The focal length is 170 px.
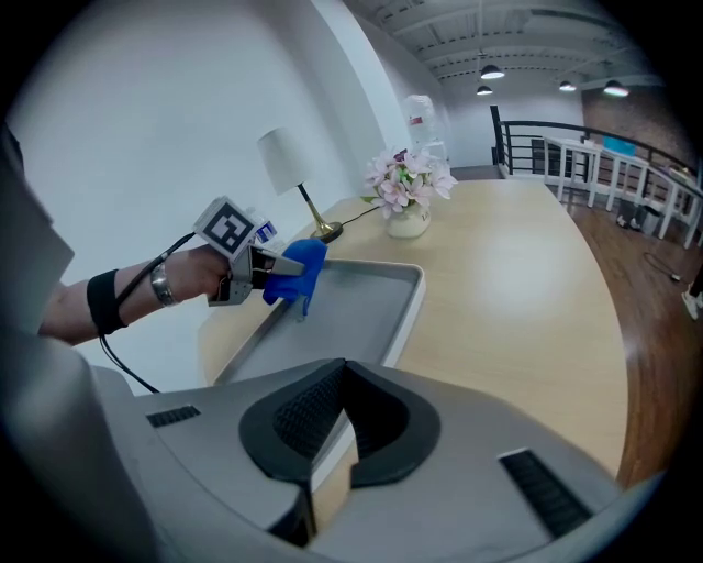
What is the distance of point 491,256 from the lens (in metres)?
0.247

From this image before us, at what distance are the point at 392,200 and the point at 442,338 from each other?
0.263 meters

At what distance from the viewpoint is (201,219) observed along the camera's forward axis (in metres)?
0.183

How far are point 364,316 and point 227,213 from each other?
24.8 cm

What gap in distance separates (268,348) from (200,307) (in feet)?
1.607

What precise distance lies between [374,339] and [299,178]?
17.86 inches

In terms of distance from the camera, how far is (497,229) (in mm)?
284

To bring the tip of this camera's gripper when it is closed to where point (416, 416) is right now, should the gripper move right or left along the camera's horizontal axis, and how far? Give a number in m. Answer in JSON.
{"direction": "right", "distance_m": 0.033}

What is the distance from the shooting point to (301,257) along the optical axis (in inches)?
12.43

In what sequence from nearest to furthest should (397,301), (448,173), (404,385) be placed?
(404,385) → (397,301) → (448,173)

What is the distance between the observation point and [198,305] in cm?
51.9

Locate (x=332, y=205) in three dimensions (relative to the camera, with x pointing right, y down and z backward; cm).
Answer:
(-9.5, -45.7, -95.3)

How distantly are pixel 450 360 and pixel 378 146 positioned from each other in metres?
1.181

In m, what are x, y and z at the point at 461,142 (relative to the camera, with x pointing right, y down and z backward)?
(2.775, -3.365, -2.873)

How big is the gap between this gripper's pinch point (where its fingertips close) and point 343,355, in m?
0.129

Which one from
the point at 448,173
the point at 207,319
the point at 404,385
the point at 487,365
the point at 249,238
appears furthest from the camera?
the point at 207,319

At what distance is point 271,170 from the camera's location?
412 millimetres

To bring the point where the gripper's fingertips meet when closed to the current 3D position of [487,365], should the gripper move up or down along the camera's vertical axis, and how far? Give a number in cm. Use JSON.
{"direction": "down", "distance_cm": 4.5}

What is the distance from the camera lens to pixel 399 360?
0.656 feet

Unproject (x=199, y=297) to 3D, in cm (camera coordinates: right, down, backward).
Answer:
(-58.1, 6.7, -52.1)

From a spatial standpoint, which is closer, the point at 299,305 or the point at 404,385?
the point at 404,385

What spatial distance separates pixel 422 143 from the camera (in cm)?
123.2

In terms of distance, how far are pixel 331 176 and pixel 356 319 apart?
0.956m

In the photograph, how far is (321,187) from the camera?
0.871m

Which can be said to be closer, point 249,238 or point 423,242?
point 249,238

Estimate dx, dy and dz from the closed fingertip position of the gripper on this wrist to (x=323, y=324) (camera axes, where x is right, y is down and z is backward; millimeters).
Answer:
(-36, 24, -175)

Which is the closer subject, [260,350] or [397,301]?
[397,301]
